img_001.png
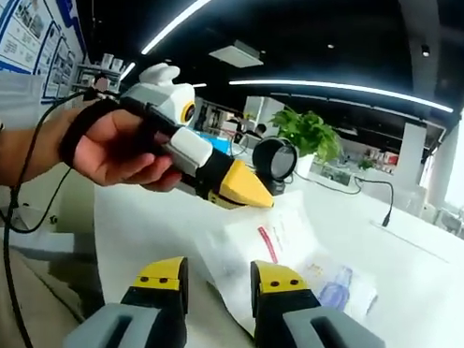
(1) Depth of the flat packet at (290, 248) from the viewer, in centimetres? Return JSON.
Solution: {"value_cm": 17.6}
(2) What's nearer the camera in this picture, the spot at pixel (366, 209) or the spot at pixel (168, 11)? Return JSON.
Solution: {"value": "spot at pixel (366, 209)"}
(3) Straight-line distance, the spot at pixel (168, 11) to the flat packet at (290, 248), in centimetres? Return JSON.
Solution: {"value_cm": 397.8}
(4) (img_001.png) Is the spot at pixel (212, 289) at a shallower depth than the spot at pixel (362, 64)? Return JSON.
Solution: {"value": true}
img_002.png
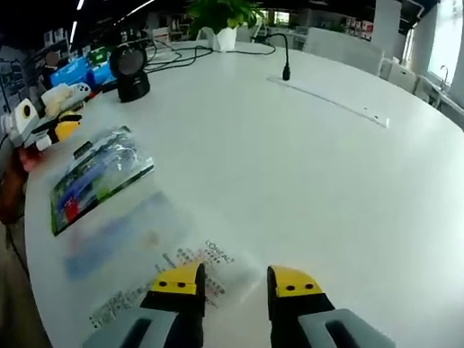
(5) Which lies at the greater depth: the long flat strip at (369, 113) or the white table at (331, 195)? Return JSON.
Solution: {"value": "long flat strip"}
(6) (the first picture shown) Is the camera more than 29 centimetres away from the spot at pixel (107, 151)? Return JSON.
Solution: {"value": false}
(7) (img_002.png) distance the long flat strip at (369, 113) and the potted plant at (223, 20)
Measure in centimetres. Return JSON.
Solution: {"value_cm": 69.2}
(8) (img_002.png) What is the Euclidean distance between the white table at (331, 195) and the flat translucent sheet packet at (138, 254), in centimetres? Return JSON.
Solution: {"value_cm": 18.7}
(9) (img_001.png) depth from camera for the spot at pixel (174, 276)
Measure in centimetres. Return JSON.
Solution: {"value_cm": 8.3}
